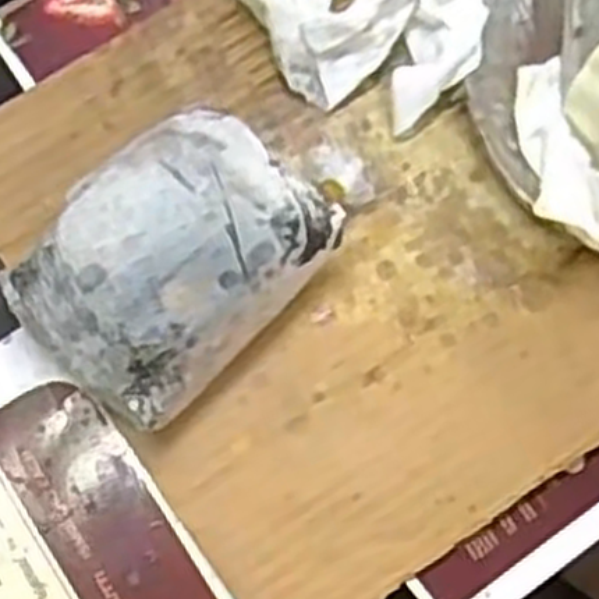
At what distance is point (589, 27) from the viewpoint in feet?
1.518

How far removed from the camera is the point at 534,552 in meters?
0.432

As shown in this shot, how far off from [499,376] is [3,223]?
8.31 inches

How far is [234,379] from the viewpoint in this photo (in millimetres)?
435

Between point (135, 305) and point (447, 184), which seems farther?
point (447, 184)

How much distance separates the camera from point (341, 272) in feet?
1.485

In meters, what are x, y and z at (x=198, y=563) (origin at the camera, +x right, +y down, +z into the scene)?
(-0.039, 0.102, 0.417)

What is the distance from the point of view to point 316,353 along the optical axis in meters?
0.440

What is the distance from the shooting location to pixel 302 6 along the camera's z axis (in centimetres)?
46.6

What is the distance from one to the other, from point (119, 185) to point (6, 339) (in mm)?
91

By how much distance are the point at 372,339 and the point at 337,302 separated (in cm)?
2.0

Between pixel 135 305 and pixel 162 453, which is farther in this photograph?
pixel 162 453

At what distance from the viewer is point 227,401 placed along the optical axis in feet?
1.412

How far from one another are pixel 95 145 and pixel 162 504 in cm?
15.4

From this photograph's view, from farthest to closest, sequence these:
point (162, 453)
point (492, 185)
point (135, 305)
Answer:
point (492, 185)
point (162, 453)
point (135, 305)

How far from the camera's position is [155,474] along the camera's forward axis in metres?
0.426

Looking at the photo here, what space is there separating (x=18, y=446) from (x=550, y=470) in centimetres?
21.1

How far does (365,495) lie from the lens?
421 millimetres

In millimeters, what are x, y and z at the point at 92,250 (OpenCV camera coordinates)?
(-73, -17, 386)

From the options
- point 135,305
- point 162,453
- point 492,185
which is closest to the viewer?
point 135,305

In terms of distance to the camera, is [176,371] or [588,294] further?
[588,294]

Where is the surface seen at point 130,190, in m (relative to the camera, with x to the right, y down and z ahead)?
(-0.061, -0.039, 0.393)

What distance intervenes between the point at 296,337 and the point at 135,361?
81 millimetres
